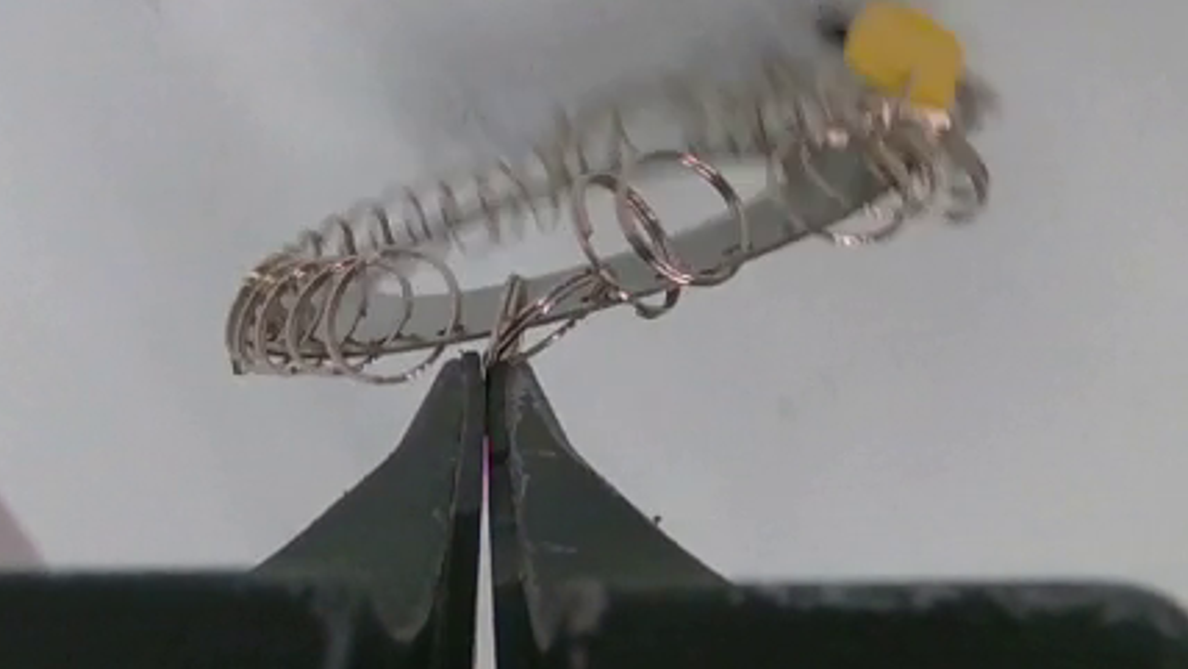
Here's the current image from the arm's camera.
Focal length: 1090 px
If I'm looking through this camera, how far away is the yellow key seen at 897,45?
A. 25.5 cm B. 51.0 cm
A.
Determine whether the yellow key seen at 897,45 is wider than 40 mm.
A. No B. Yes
A.
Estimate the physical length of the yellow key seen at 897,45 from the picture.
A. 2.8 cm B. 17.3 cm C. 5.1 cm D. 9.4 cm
A.
